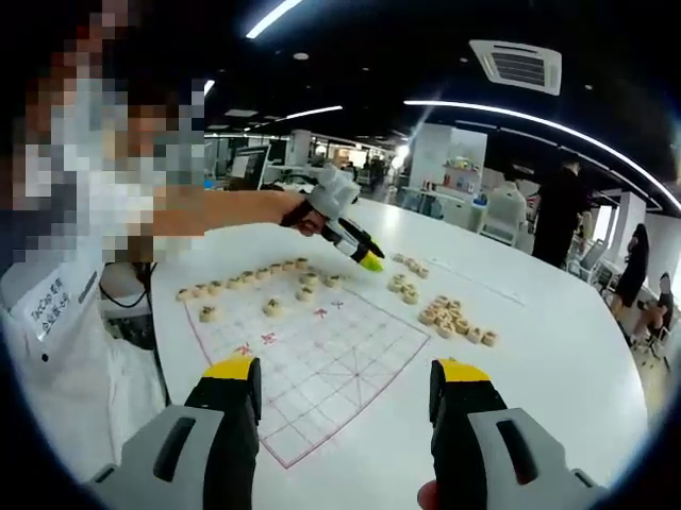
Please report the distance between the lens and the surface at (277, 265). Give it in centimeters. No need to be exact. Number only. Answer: 41
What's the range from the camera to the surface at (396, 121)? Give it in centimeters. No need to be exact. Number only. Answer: 477
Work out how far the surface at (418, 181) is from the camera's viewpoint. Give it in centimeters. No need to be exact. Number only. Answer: 490
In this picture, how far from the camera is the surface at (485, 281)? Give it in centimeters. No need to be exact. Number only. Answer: 48
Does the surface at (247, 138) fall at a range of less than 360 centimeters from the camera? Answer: No.
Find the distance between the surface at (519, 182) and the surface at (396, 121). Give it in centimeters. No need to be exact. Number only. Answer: 337
